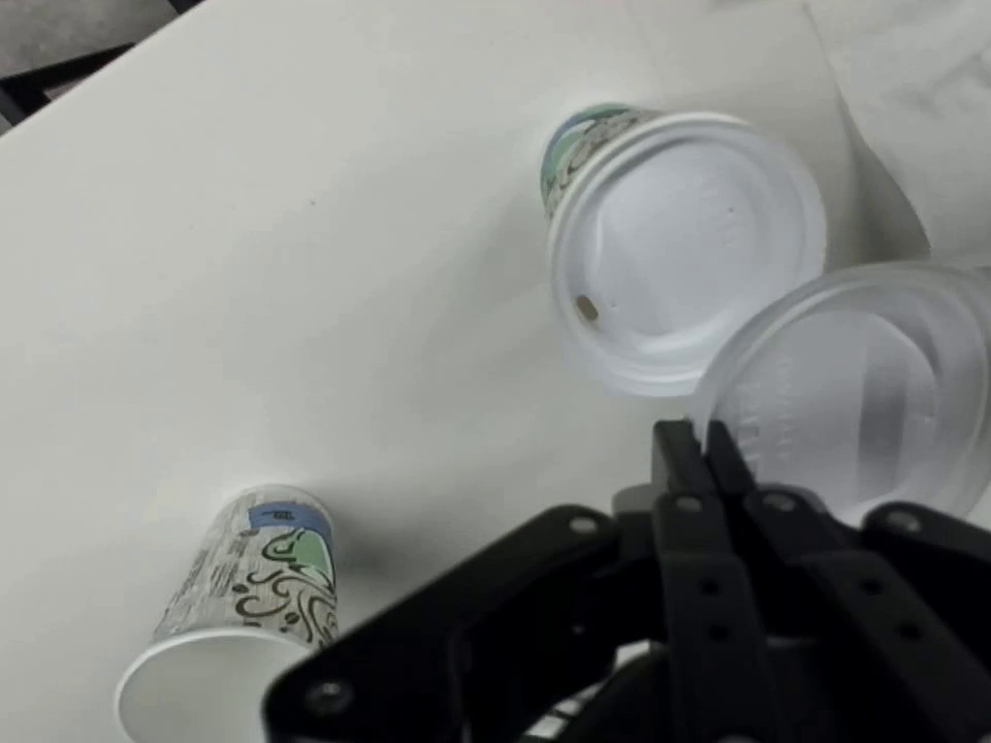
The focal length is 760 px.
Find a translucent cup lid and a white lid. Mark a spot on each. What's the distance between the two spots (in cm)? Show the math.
Translucent cup lid: at (803, 378), depth ≈ 18.6 cm
White lid: at (689, 235), depth ≈ 25.2 cm
Difference across the image ≈ 5.0 cm
Depth difference = 25.2 - 18.6 = 6.6 cm
Distance = sqrt(difference across the image^2 + depth difference^2) = sqrt(5.0^2 + 6.6^2) = 8.3 cm
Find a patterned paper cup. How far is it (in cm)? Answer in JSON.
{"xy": [252, 607], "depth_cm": 28.6}
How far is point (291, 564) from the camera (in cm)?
32.2
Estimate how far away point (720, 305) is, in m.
0.268
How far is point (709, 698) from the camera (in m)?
0.076
